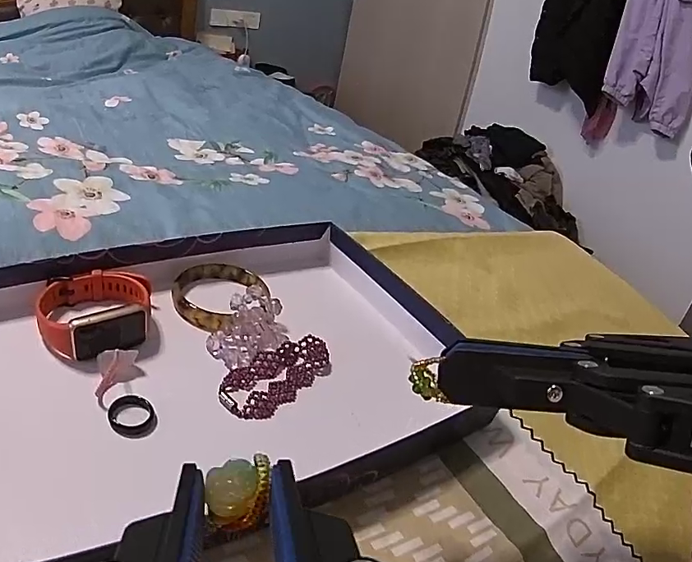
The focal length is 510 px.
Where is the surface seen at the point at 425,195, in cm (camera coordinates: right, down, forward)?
(14.2, -15.0, 87.5)

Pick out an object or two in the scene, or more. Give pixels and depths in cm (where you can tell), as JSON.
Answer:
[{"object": "orange smartwatch", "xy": [99, 324], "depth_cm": 23.4}, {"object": "clear crystal bracelet", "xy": [251, 329]}, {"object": "amber bangle", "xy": [218, 300]}, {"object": "thin green-and-gold bead chain", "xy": [423, 382]}, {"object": "black ring", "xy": [133, 415]}, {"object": "pink ring", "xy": [117, 371]}]

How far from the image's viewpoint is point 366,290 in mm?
361

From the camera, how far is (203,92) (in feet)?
3.940

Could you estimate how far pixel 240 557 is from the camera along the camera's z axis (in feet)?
0.581

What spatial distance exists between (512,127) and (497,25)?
0.470m

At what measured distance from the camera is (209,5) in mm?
2109

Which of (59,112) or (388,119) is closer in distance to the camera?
(59,112)

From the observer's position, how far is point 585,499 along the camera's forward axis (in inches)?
9.86

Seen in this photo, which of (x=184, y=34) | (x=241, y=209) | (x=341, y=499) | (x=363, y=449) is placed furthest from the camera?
(x=184, y=34)

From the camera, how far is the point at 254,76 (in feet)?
4.622

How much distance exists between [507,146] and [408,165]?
35.17 inches

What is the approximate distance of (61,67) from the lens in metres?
1.286

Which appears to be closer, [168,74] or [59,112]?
[59,112]

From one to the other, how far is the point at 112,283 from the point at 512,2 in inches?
80.39

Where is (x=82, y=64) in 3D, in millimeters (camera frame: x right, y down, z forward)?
(-778, -717, 1338)

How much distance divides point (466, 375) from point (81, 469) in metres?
0.163

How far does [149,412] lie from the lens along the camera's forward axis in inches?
8.72
